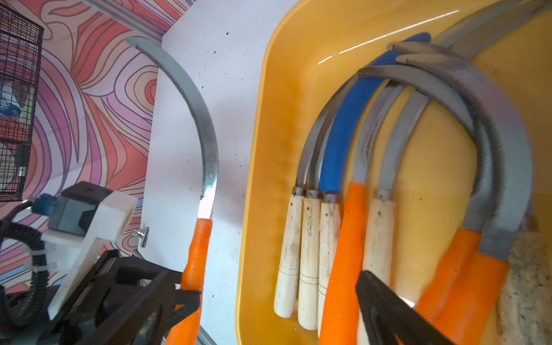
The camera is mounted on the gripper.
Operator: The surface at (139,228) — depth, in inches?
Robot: 24.8
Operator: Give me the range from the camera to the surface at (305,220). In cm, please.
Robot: 21.8
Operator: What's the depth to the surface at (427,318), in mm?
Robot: 145
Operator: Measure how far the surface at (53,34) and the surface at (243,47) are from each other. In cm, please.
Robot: 57.5
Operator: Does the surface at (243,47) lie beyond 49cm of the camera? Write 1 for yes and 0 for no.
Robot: 0
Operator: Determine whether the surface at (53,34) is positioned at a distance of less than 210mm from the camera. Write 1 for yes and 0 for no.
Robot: 0
